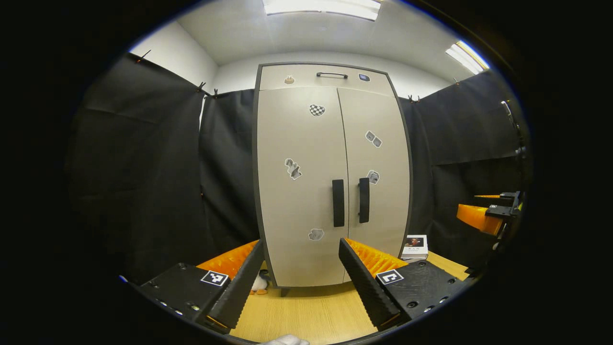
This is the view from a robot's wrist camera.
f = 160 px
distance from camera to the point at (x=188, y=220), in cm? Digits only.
68.1
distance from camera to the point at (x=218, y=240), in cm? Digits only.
88.4
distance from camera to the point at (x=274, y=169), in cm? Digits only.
41.4
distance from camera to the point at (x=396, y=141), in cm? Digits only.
43.9
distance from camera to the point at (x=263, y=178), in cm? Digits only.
41.2
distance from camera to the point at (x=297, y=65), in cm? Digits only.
43.0
